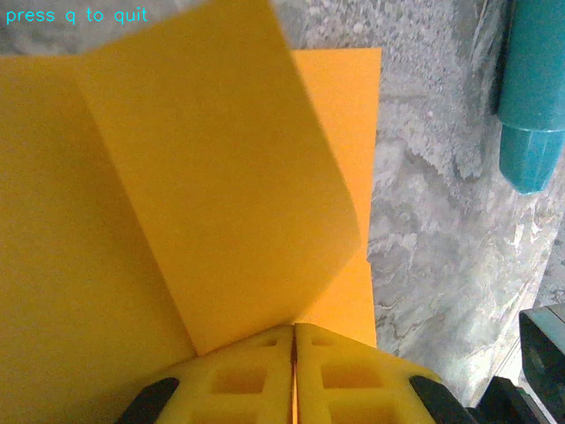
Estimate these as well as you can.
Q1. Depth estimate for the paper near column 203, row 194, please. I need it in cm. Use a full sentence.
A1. Relative to the camera, the paper near column 203, row 194 sits at a depth of 6.2 cm.

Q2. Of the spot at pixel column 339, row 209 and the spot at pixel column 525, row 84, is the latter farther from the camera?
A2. Yes

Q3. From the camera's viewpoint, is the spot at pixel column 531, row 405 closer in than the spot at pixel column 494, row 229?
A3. Yes

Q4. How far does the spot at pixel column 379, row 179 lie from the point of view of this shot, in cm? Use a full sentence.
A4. The z-distance from the camera to the spot at pixel column 379, row 179 is 10.4 cm.

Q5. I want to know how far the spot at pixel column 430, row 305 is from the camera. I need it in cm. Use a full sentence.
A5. The photo places the spot at pixel column 430, row 305 at a depth of 17.0 cm.

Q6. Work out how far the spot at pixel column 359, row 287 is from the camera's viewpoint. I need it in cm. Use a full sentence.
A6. From the viewpoint of this photo, the spot at pixel column 359, row 287 is 11.3 cm away.

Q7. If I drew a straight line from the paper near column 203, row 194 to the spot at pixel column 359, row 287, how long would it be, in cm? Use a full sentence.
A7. Measured point to point, the paper near column 203, row 194 and the spot at pixel column 359, row 287 are 7.0 cm apart.

